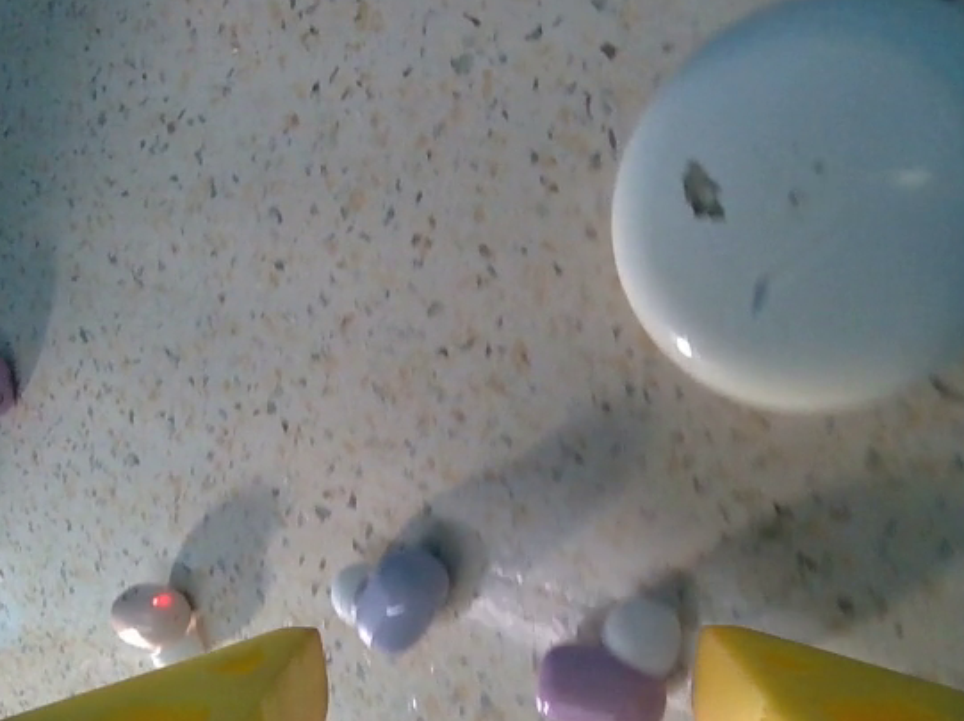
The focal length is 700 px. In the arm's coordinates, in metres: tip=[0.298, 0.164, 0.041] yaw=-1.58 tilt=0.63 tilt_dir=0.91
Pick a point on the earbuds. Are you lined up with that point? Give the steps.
Earbuds: at (599, 691)
Spot straight below the gripper: (600, 588)
Offset right in the image: about 0.004 m
Offset up in the image: about -0.013 m
Image right, in the arm's axes = (cos(yaw), sin(yaw)) = (cos(-1.58), sin(-1.58)) = (-0.009, -1.000)
Image up, in the arm's axes = (-sin(yaw), cos(yaw)) = (1.000, -0.009)
Move = offset right * image right + offset up * image up = 0.004 * (-0.009, -1.000) + (-0.013) * (1.000, -0.009) = (-0.013, -0.004) m
Target = tip + move = (0.298, 0.164) + (-0.013, -0.004) = (0.285, 0.160) m
Distance to move = sqrt((-0.013)^2 + (-0.004)^2) = 0.014 m
Lined up (within 0.02 m)? 0.014 < 0.02, so yes
